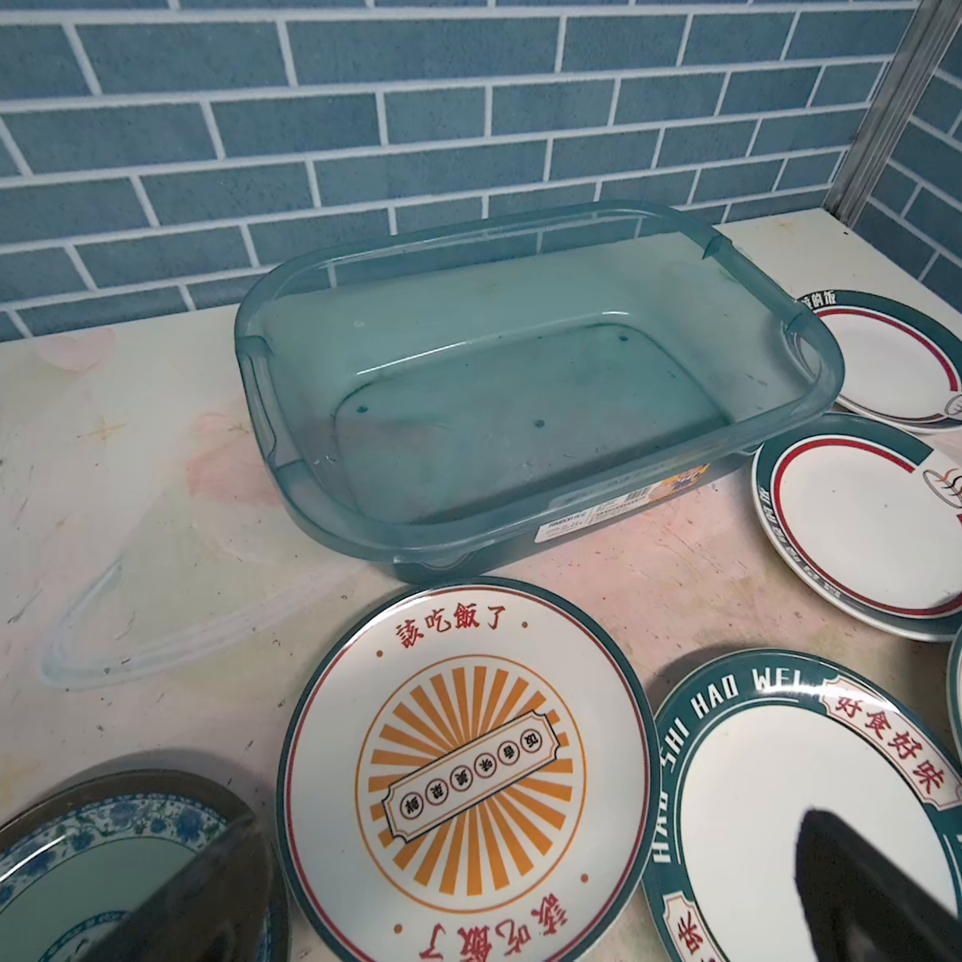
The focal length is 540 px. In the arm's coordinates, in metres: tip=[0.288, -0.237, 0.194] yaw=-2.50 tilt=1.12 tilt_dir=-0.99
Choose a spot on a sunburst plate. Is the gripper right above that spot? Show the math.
Sunburst plate: at (473, 767)
Spot straight below the gripper: (486, 901)
Gap right in the image ≈ -0.011 m
Gap up in the image ≈ 0.053 m
Image right, in the arm's axes = (cos(yaw), sin(yaw)) = (cos(-2.50), sin(-2.50)) = (-0.801, -0.598)
Image up, in the arm's axes = (-sin(yaw), cos(yaw)) = (0.598, -0.801)
Move = gap right × image right + gap up × image up = -0.011 × (-0.801, -0.598) + 0.053 × (0.598, -0.801) = (0.041, -0.036) m
Goal = tip + move = (0.288, -0.237) + (0.041, -0.036) = (0.329, -0.273) m
Distance to move = √(0.041² + (-0.036)²) = 0.055 m
Lined up (within 0.02 m)? 0.055 ≥ 0.02, so no
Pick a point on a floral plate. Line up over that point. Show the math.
Floral plate: at (29, 865)
Spot straight below the gripper: (486, 901)
Gap right in the image ≈ -0.200 m
Gap up in the image ≈ 0.011 m
Image right, in the arm's axes = (cos(yaw), sin(yaw)) = (cos(-2.50), sin(-2.50)) = (-0.801, -0.598)
Image up, in the arm's axes = (-sin(yaw), cos(yaw)) = (0.598, -0.801)
Move = gap right × image right + gap up × image up = -0.200 × (-0.801, -0.598) + 0.011 × (0.598, -0.801) = (0.167, 0.111) m
Goal = tip + move = (0.288, -0.237) + (0.167, 0.111) = (0.455, -0.126) m
Distance to move = √(0.167² + 0.111²) = 0.201 m
Lined up already (within 0.02 m)? 0.201 ≥ 0.02, so no
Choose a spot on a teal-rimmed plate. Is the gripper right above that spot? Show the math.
Teal-rimmed plate: at (737, 774)
Spot straight below the gripper: (486, 901)
Gap right in the image ≈ 0.130 m
Gap up in the image ≈ 0.052 m
Image right, in the arm's axes = (cos(yaw), sin(yaw)) = (cos(-2.50), sin(-2.50)) = (-0.801, -0.598)
Image up, in the arm's axes = (-sin(yaw), cos(yaw)) = (0.598, -0.801)
Move = gap right × image right + gap up × image up = 0.130 × (-0.801, -0.598) + 0.052 × (0.598, -0.801) = (-0.073, -0.119) m
Goal = tip + move = (0.288, -0.237) + (-0.073, -0.119) = (0.215, -0.356) m
Distance to move = √((-0.073)² + (-0.119)²) = 0.140 m
Lined up (within 0.02 m)? 0.140 ≥ 0.02, so no
